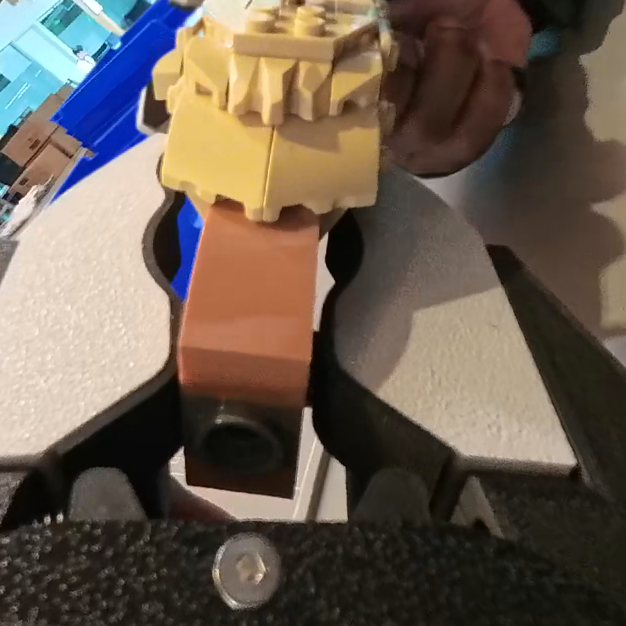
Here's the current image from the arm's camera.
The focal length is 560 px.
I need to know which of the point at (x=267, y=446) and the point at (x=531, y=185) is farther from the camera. The point at (x=531, y=185).
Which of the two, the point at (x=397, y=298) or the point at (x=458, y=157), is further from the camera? The point at (x=458, y=157).
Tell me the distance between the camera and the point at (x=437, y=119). About 8.3 inches.
